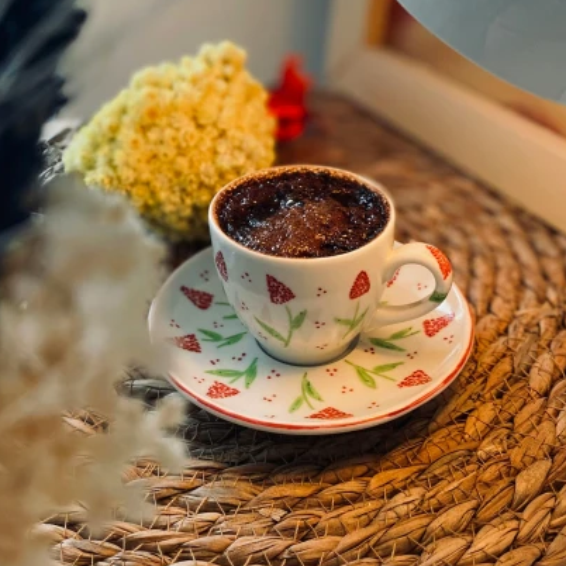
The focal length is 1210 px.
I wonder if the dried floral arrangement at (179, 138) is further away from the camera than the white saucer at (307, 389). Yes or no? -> yes
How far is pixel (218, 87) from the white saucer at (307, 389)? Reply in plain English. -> Pixel (218, 87) and the white saucer at (307, 389) are 139 millimetres apart.
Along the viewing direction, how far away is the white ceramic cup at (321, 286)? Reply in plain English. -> From where the picture was taken, the white ceramic cup at (321, 286) is about 409 millimetres away.
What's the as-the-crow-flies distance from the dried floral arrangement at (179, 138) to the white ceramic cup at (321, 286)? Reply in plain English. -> The actual distance between the dried floral arrangement at (179, 138) and the white ceramic cup at (321, 286) is close to 104 millimetres.
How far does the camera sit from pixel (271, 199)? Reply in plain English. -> The estimated depth of pixel (271, 199) from the camera is 450 millimetres.
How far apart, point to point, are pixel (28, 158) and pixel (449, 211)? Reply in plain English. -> The 3D distance between pixel (28, 158) and pixel (449, 211) comes to 319 millimetres.
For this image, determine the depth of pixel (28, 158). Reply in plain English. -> Pixel (28, 158) is at a depth of 268 millimetres.
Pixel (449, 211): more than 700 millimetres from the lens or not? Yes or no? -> no
